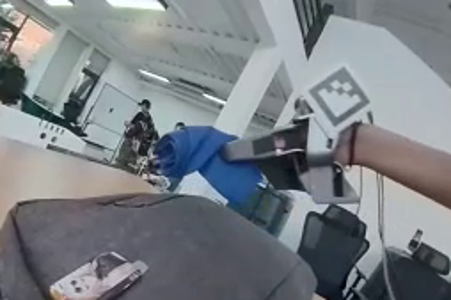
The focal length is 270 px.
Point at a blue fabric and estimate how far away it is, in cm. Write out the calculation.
Position in the image: (187, 151)
Edges: (161, 140), (259, 181)
Span in the image = √((259 − 161)² + (181 − 140)²) = 106 px
Actual span ≈ 14.4 cm
Depth = focal length × actual span ÷ span in the image = 270 × 14.4 ÷ 106 = 36.7 cm
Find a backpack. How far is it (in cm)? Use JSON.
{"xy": [203, 254], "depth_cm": 26.6}
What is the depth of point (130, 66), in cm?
510.3
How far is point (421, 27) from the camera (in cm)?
374.6
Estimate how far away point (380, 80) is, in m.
2.85
